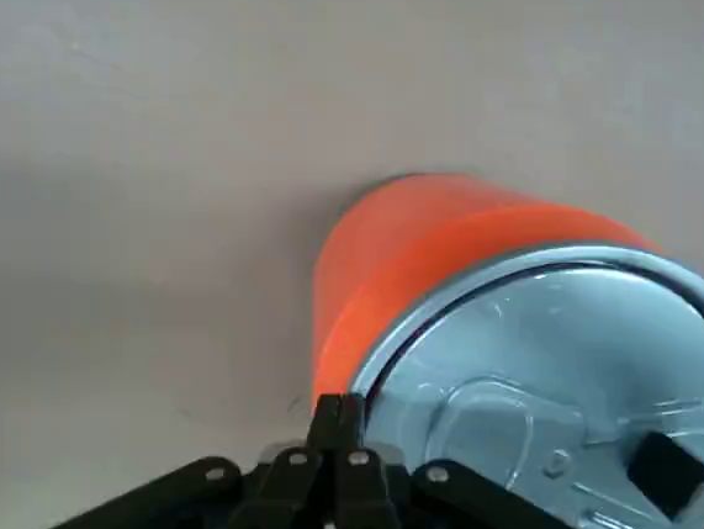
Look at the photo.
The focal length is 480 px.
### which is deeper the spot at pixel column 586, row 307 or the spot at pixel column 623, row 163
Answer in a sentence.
I'd go with the spot at pixel column 623, row 163.

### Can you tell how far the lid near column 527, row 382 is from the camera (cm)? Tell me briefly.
Estimated at 16.3 cm.

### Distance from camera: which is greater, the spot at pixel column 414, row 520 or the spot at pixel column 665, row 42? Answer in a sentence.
The spot at pixel column 665, row 42 sits farther back.

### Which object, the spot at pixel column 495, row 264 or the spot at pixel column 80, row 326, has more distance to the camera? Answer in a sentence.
The spot at pixel column 80, row 326 is farther.

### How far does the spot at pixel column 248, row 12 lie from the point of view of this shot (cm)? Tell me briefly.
Depth: 31.1 cm.

